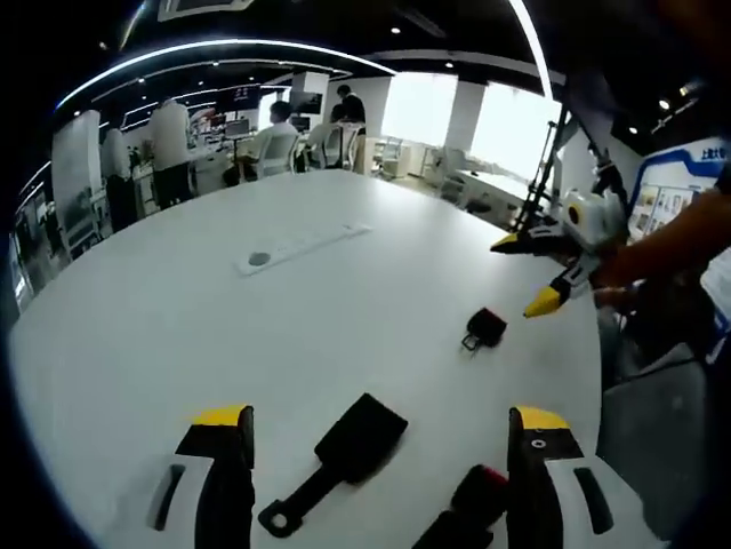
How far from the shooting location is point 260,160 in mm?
1938

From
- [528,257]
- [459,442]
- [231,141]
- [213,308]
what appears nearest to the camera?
[459,442]

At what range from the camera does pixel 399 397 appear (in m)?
0.240

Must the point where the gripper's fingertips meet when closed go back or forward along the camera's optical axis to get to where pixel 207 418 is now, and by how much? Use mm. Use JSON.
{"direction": "back", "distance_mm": 40}

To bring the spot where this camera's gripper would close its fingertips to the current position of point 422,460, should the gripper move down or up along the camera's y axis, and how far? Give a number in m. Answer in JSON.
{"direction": "down", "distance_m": 0.099}

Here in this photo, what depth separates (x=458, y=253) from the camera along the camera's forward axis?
0.537 metres

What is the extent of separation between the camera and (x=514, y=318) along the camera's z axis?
14.87 inches

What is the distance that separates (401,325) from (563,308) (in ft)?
1.362

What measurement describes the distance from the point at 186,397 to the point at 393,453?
0.222 m

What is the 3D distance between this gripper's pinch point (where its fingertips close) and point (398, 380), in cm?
14.9

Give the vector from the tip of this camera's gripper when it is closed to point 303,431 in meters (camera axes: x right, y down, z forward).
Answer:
(-0.073, 0.071, 0.077)

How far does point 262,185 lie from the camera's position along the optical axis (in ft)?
2.498

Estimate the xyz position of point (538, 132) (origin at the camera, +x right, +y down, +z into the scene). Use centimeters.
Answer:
(285.9, -285.3, 286.7)

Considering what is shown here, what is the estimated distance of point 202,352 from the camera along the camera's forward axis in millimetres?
229

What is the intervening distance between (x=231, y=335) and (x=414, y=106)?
5490 mm

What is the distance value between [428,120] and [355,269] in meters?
5.060

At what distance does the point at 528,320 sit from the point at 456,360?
0.200 m

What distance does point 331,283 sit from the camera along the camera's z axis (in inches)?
14.70

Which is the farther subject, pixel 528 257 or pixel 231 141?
pixel 231 141

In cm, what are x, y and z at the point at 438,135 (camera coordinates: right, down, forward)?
(121.3, -314.8, 400.0)

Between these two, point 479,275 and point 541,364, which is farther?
point 479,275

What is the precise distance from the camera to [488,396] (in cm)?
25.1

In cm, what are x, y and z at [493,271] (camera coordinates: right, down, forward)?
(26.3, -4.8, 50.0)

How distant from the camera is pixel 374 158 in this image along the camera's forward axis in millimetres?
3850

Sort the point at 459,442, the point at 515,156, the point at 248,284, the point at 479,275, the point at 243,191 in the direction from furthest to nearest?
the point at 515,156 → the point at 243,191 → the point at 479,275 → the point at 248,284 → the point at 459,442

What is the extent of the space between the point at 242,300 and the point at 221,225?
0.302 meters
